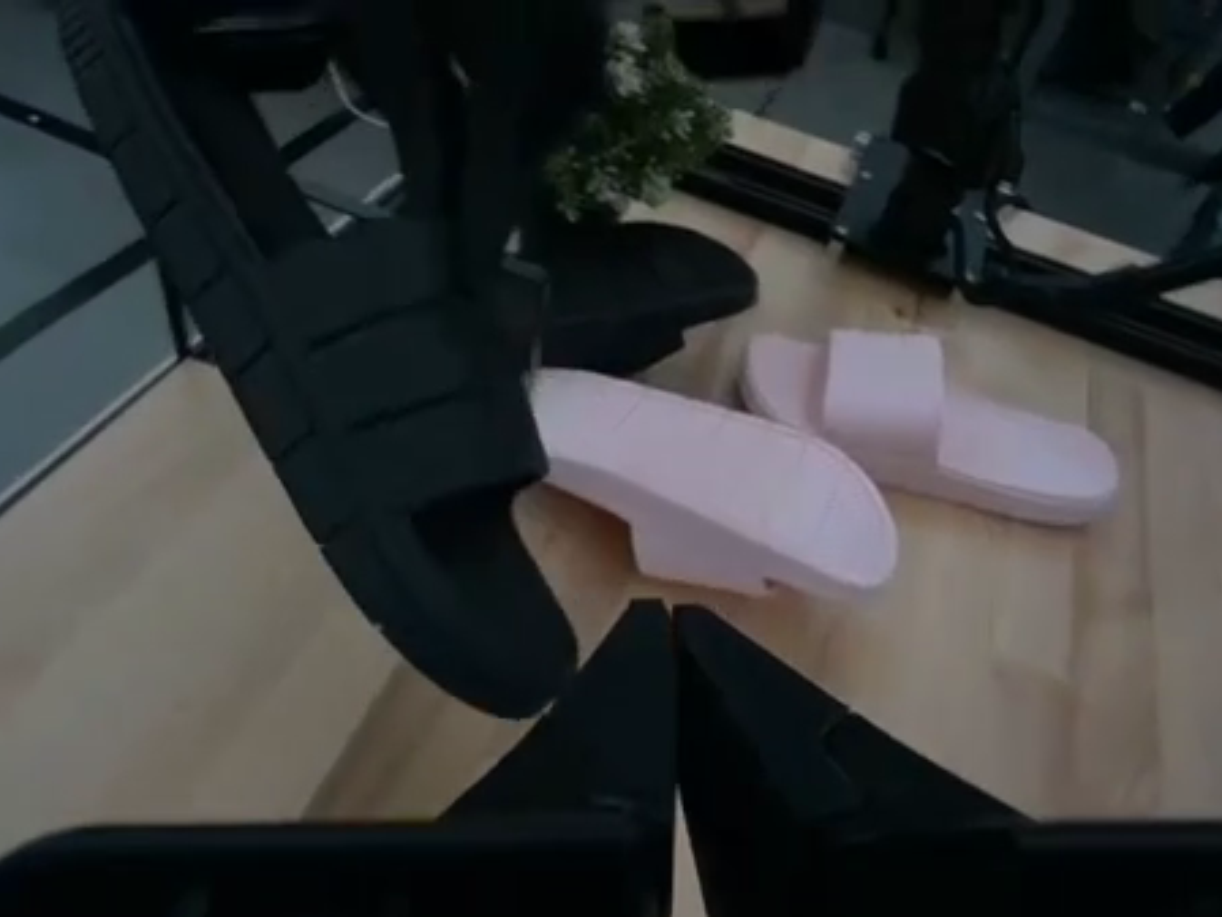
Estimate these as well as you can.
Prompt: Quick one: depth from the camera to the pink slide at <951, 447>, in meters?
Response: About 0.563 meters.

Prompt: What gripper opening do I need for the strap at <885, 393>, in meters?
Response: It measures about 0.071 meters.

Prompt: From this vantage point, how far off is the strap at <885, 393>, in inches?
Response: Close to 21.7 inches.

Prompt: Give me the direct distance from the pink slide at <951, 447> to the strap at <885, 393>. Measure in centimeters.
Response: Best guess: 5.8 centimeters.

